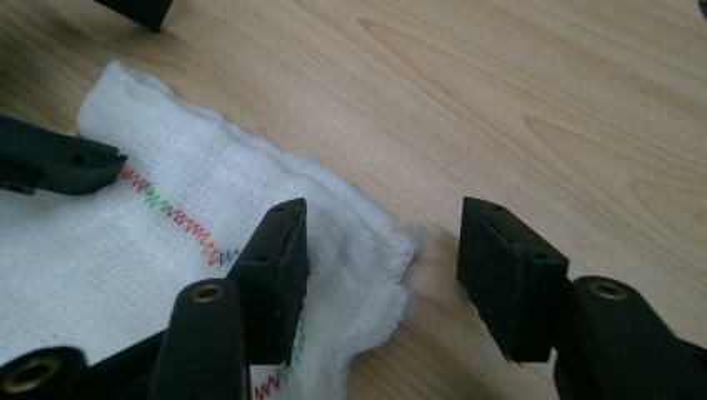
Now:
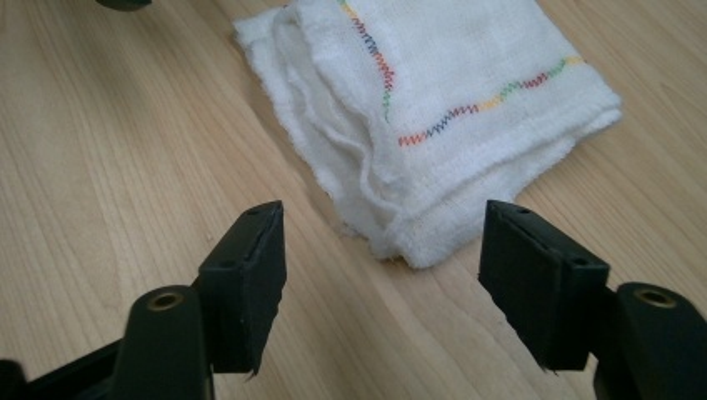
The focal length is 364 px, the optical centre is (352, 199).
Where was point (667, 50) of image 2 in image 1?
[524, 51]
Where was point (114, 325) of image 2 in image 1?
out of view
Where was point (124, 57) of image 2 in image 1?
out of view
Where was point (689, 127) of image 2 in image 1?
[584, 183]
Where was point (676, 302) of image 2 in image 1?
on the gripper
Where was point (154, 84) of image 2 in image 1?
out of view
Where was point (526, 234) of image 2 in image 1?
on the gripper
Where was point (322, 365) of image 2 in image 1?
out of view
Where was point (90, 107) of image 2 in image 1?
out of view
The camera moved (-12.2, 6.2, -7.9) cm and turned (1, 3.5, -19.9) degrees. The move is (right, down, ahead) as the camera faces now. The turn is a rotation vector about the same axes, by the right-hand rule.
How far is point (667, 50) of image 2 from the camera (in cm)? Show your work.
Same point in image 1: (524, 51)
Lens distortion: small
With the camera's turn undone = (524, 51) rotated by (-1, -3.5, 19.9) degrees = (534, 124)
Parallax in x = 534 - 667 = -133 px
Pixels from centre = 534 - 352 = 182 px
Depth = (focal length * move right - pixels from centre * move ahead) / parallax = (364 * (-12.2) - 182 * (-7.9)) / (-133) = (-4440.8 - (-1437.8)) / (-133) = -3003 / (-133) = 22.6 cm
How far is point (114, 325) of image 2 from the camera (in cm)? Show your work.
Same point in image 1: out of view, so can't triangulate
Depth by eye ≈ 12.6 cm
